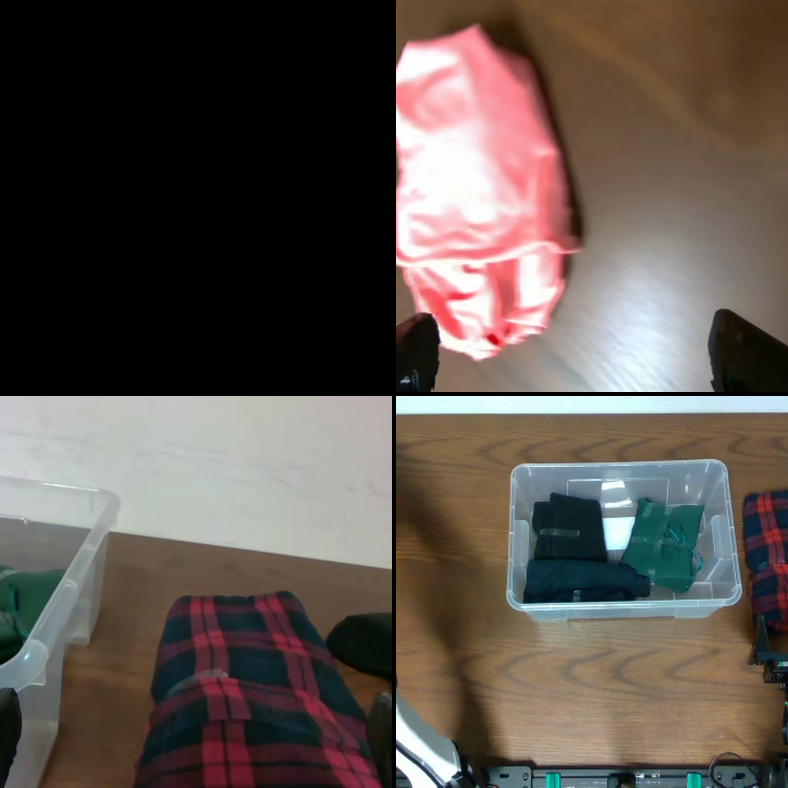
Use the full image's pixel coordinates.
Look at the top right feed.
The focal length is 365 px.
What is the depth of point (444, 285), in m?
0.25
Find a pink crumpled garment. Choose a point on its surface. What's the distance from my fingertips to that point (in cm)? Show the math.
Where the fingertips would meet: at (562, 331), depth: about 9.5 cm
Pink crumpled garment: at (479, 178), depth: about 22.6 cm
Ahead = object depth - fingertip depth = 22.6 - 9.5 = 13.1 cm
Right of the fingertips: about -5.3 cm
Down from the fingertips: about -4.9 cm
Straight-line distance = sqrt(ahead^2 + right^2 + down^2) = sqrt(13.1^2 + (-5.3)^2 + (-4.9)^2) = 15.0 cm
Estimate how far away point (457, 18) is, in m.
0.27
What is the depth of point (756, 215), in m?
0.20
